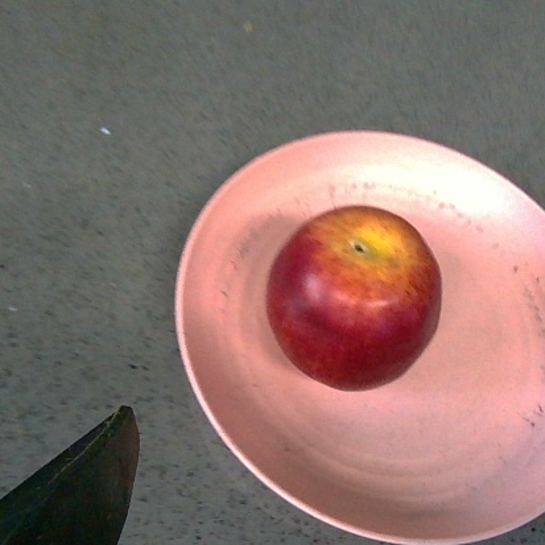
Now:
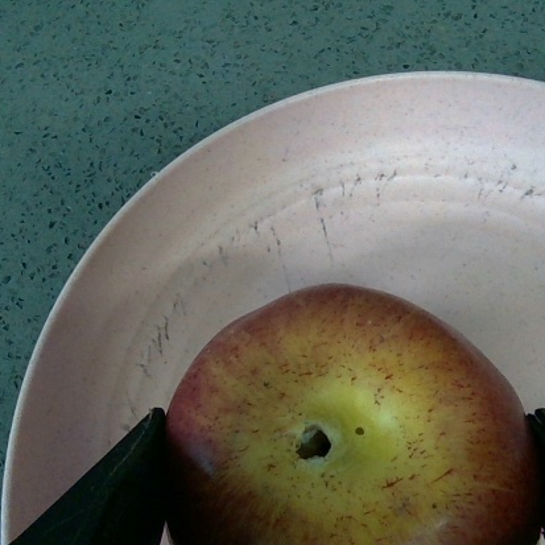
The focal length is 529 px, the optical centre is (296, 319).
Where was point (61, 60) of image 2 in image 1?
[170, 92]
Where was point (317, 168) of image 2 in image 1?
[333, 175]
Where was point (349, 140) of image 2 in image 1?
[351, 164]
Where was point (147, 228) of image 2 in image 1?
[244, 188]
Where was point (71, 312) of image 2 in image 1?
[207, 221]
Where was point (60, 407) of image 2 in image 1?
[197, 268]
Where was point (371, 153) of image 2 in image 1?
[362, 173]
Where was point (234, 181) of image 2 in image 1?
[290, 173]
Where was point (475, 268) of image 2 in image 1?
hidden
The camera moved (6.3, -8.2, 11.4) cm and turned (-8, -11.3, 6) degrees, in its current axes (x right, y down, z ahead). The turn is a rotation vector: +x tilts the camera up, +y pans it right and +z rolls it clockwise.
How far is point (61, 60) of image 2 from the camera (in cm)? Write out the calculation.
Match in image 1: (170, 92)
Lens distortion: small
Without the rotation = (170, 92) rotated by (8, 11.3, -6) degrees = (244, 18)
Disparity in x = 244 - 61 = 183 px
Pixels from centre = 244 - 296 = -52 px
Depth = (focal length × move right - pixels from centre × move ahead) / disparity = (529 × 6.3 - (-52) × 11.4) / 183 = (3332.7 - (-592.8)) / 183 = 3925.5 / 183 = 21.5 cm
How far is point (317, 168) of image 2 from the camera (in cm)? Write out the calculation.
Match in image 1: (333, 175)
Lens distortion: small
Without the rotation = (333, 175) rotated by (8, 11.3, -6) degrees = (425, 77)
Disparity in x = 425 - 317 = 108 px
Pixels from centre = 425 - 296 = 129 px
Depth = (focal length × move right - pixels from centre × move ahead) / disparity = (529 × 6.3 - 129 × 11.4) / 108 = (3332.7 - 1470.6) / 108 = 1862.1 / 108 = 17.2 cm
